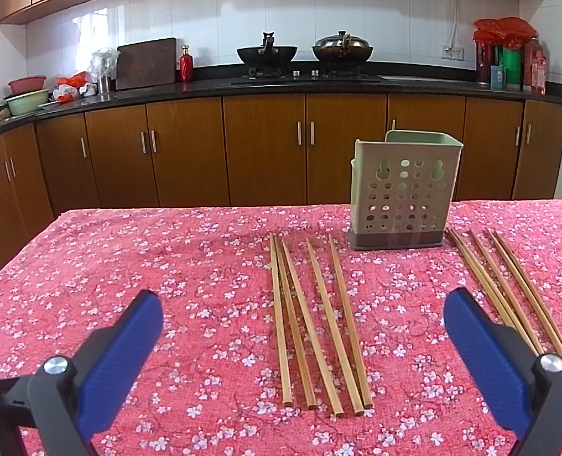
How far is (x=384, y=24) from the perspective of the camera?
1.732 metres

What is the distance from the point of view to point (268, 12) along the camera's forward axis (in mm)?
1735

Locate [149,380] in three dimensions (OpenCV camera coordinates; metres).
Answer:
(-0.112, 0.129, 0.252)

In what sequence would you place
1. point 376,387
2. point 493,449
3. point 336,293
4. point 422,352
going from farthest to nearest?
1. point 336,293
2. point 422,352
3. point 376,387
4. point 493,449

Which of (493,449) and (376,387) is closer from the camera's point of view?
(493,449)

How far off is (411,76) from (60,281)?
6.937ft

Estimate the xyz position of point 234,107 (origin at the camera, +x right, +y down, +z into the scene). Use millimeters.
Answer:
(-217, -541, 1464)

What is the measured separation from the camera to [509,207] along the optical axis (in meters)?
0.520

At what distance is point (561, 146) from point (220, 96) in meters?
1.934

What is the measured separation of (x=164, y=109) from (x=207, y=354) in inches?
56.85

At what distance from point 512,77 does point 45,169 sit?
2.870 meters

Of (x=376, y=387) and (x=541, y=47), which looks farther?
(x=541, y=47)

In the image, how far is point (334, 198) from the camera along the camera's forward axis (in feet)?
5.445

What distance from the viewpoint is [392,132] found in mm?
417

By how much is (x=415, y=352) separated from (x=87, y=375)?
10.56 inches

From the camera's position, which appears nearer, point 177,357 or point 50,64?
point 177,357

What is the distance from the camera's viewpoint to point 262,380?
0.257 metres

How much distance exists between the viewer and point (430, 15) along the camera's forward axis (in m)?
1.677

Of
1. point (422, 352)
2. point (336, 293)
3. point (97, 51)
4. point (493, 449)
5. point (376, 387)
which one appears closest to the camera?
point (493, 449)

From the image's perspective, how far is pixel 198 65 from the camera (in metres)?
1.886

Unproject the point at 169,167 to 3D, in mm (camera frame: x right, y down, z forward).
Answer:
(-553, -291, 1599)

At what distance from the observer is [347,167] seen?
1583 mm

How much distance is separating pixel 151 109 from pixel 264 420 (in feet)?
5.091
